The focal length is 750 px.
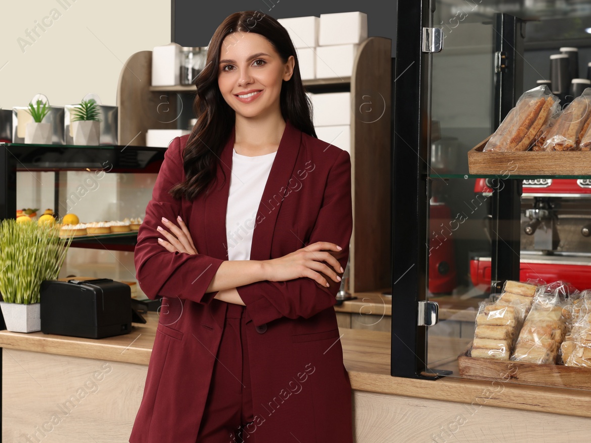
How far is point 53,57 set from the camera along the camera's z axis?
5.09 metres

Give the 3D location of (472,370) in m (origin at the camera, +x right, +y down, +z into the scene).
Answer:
(0.41, 0.35, 1.77)

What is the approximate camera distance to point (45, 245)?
229cm

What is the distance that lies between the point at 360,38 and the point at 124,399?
7.94 feet

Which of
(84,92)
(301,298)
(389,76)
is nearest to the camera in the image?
(301,298)

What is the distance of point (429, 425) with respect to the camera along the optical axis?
1.79m

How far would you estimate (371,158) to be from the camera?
13.1 ft

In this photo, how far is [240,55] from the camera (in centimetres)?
174

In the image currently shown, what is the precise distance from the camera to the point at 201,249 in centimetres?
178

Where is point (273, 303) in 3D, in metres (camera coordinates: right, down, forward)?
(-0.05, 0.18, 1.65)

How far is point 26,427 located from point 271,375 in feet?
3.37

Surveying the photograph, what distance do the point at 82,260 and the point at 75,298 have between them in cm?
81

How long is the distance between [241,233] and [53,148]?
1.16 metres

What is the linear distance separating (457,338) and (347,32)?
2.41m

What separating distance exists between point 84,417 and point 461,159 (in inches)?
51.5

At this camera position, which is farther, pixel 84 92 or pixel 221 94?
pixel 84 92

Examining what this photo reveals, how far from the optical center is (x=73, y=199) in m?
3.05

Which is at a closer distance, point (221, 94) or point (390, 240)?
point (221, 94)

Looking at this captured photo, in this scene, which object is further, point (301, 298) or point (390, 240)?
point (390, 240)

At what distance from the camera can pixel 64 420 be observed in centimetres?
221

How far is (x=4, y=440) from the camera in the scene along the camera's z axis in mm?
2310

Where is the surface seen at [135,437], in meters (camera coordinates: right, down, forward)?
(-0.38, 0.52, 1.78)

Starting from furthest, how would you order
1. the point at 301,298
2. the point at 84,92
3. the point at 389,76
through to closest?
the point at 84,92 > the point at 389,76 > the point at 301,298
